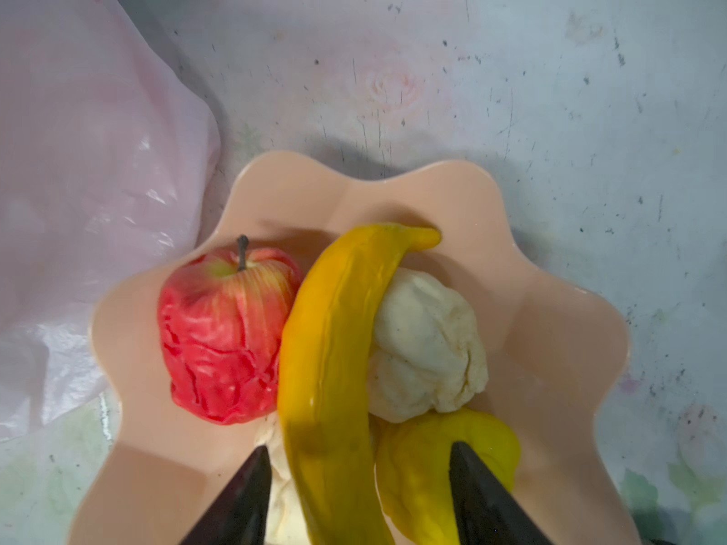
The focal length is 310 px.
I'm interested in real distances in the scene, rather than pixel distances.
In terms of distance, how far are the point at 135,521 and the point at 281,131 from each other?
0.735 feet

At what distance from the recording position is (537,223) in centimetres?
22.2

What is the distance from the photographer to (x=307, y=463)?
93 millimetres

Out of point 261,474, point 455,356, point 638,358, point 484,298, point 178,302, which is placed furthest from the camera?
point 638,358

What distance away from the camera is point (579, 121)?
234 millimetres

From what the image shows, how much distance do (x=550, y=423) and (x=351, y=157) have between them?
0.19 meters

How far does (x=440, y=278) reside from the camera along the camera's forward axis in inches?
7.19

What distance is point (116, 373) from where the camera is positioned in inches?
5.44

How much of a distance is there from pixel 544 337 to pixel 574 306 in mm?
21

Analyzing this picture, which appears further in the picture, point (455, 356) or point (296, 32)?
point (296, 32)

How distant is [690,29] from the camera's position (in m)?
0.25

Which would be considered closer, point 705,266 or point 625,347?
point 625,347

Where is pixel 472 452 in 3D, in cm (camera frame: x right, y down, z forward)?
(3.0, 4.7, 8.4)

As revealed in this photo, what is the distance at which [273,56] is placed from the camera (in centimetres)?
22.7

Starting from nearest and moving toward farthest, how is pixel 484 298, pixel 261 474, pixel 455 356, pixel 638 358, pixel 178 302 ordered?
pixel 261 474 → pixel 178 302 → pixel 455 356 → pixel 484 298 → pixel 638 358

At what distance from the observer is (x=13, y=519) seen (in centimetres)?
17.9

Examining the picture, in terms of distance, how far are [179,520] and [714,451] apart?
33.8cm

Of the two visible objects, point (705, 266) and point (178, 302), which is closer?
point (178, 302)

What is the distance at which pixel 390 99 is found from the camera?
0.23m

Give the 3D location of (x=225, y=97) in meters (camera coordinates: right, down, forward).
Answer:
(-0.099, -0.117, 0.221)

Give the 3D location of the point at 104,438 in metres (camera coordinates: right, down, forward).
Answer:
(-0.166, 0.100, 0.188)

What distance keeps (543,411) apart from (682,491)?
0.464ft

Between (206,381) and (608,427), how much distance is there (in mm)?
250
